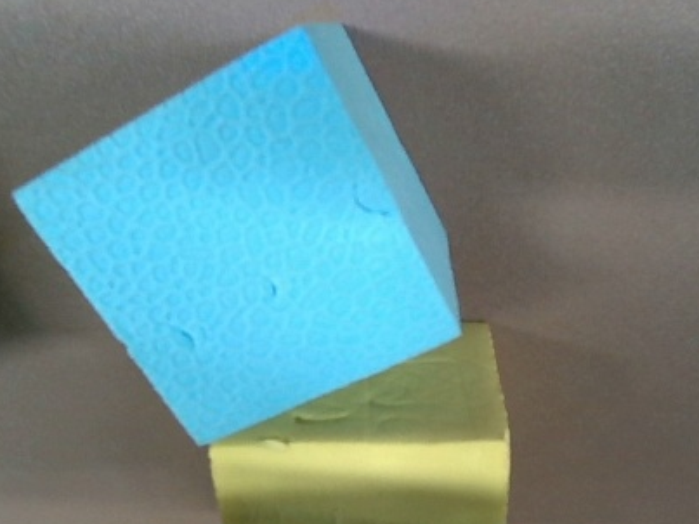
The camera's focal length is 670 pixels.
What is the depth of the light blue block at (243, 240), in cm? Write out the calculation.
True span ≈ 5.8 cm
Edges: (172, 98), (321, 394)
Span in pixels = √((321 - 172)² + (394 - 98)²) = 331 px
Depth = focal length · true span / span in pixels = 670 · 5.8 / 331 = 11.7 cm
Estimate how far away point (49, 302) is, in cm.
19.0
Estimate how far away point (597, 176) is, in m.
0.168
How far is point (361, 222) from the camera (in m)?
0.114
